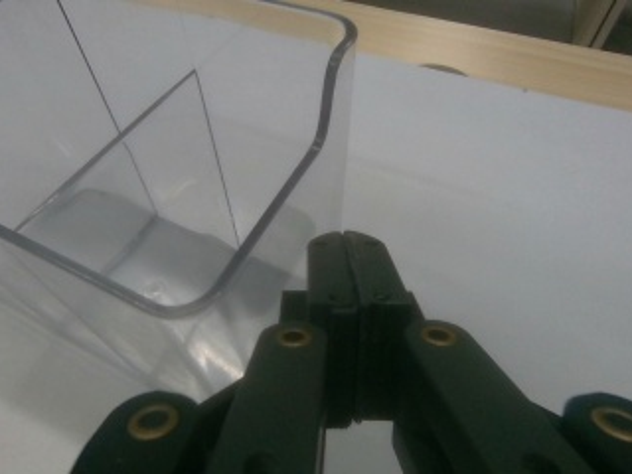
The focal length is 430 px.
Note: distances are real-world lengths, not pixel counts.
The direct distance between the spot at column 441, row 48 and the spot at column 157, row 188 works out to 0.22 meters.
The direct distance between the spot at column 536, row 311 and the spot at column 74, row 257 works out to 0.18 meters.
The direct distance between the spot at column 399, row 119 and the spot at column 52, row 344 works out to 0.18 meters.
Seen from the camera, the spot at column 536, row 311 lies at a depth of 0.16 meters.
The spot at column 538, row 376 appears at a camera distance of 0.14 meters.
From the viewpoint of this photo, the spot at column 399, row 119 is 0.22 meters away.
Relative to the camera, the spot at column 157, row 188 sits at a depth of 0.19 meters.
